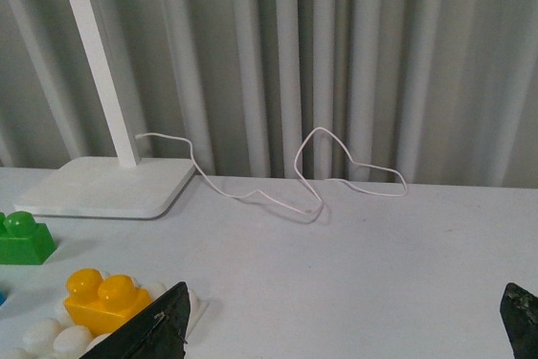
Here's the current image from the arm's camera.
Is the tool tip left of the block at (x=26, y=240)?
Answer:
no
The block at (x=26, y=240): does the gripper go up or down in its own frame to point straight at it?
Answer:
down
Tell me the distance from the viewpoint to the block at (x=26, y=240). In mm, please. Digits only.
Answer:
400
